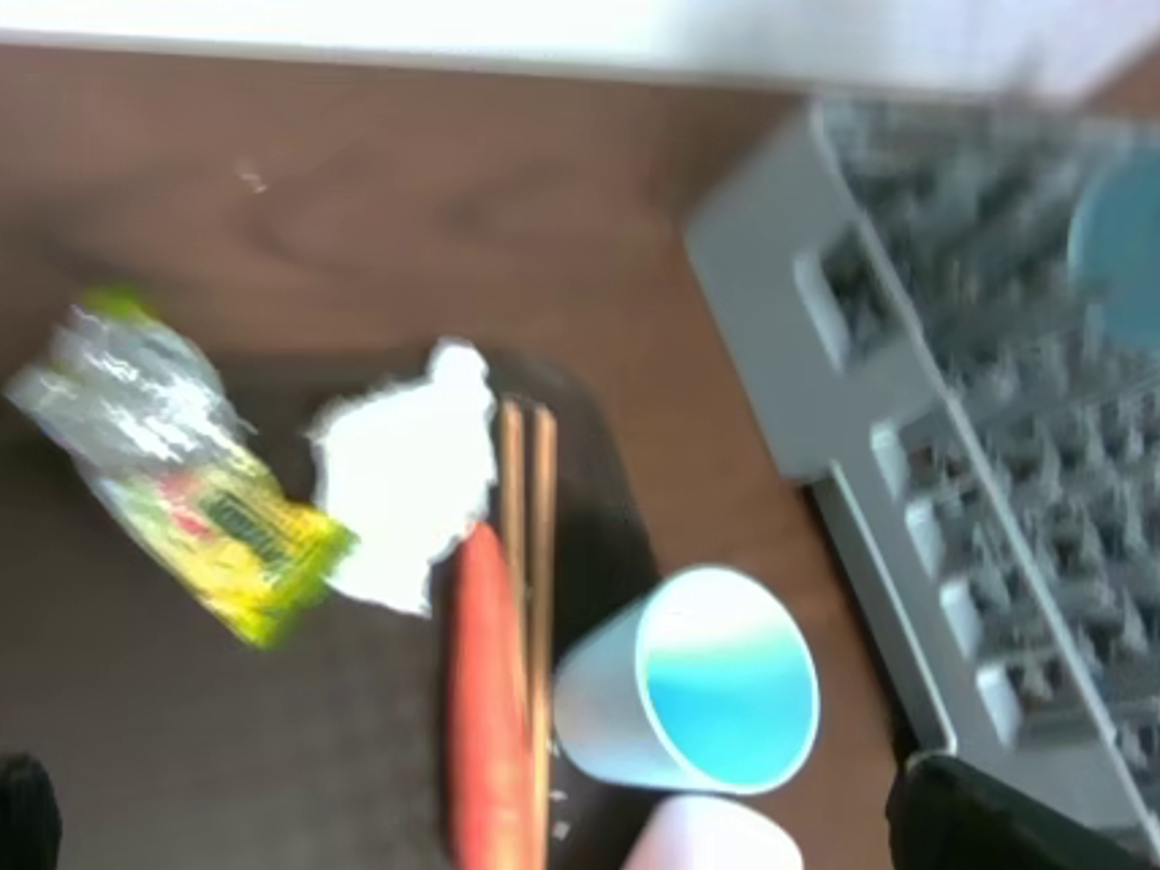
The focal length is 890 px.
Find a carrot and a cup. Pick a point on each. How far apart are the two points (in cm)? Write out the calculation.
Carrot: at (490, 776), depth: about 31.6 cm
Cup: at (683, 683), depth: about 34.9 cm
Gap in the image plane: about 8.1 cm
Depth gap = 34.9 - 31.6 = 3.3 cm
Straight-line distance = sqrt(gap in the image plane^2 + depth gap^2) = sqrt(8.1^2 + 3.3^2) = 8.7 cm
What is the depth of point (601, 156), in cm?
50.6
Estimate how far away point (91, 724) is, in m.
0.291
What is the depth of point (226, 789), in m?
0.301
